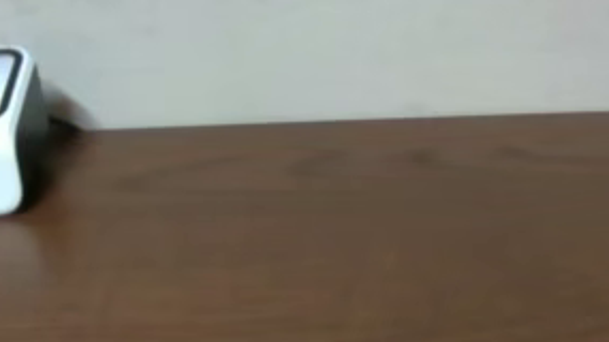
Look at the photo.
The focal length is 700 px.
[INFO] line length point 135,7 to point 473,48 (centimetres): 28.4
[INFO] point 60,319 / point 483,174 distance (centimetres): 31.4
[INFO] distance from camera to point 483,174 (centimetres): 52.2
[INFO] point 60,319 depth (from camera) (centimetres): 38.6
